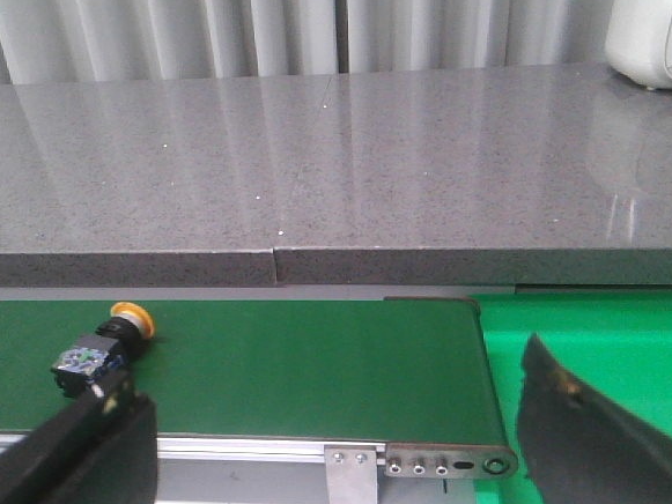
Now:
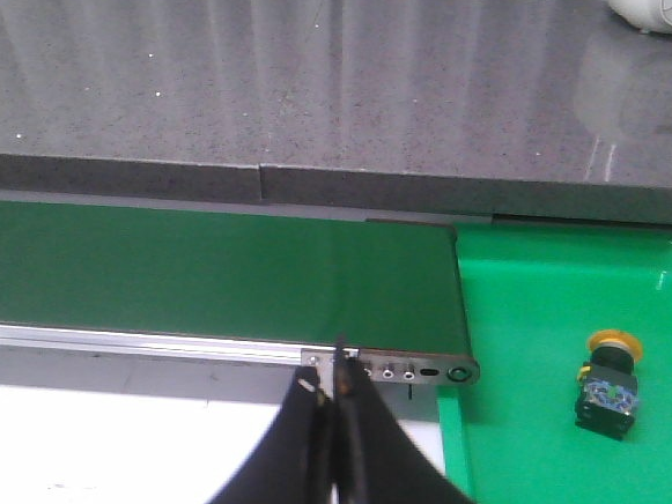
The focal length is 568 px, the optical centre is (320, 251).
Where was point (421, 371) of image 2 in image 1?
[455, 465]
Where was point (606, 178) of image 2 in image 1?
[630, 241]
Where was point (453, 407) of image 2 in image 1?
[493, 502]
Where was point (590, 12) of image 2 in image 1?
[593, 73]
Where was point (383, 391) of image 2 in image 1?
[415, 485]
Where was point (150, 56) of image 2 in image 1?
[165, 146]
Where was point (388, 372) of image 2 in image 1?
[418, 468]
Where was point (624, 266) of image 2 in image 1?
[659, 331]
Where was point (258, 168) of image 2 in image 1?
[272, 251]
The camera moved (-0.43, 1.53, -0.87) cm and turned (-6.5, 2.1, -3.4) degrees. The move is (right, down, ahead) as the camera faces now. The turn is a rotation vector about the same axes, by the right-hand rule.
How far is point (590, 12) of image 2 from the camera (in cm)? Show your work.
Same point in image 1: (593, 73)
Lens distortion: small
Without the rotation = (593, 73) rotated by (6.5, -2.1, 3.4) degrees = (591, 20)
Shift in y = 20 - 12 = 8 px, too small to triangulate
Depth: about 95.6 cm
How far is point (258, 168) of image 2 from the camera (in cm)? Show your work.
Same point in image 1: (272, 251)
Lens distortion: small
Without the rotation = (272, 251) rotated by (6.5, -2.1, 3.4) degrees = (253, 183)
Shift in y = 183 - 168 = 15 px
Pixels from centre = 183 - 251 = -68 px
Depth = (focal length * move down - pixels from centre * move ahead) / shift = (568 * 1.53 - (-68) * (-0.87)) / 15 = (869.04 - 59.16) / 15 = 809.88 / 15 = 54.0 cm
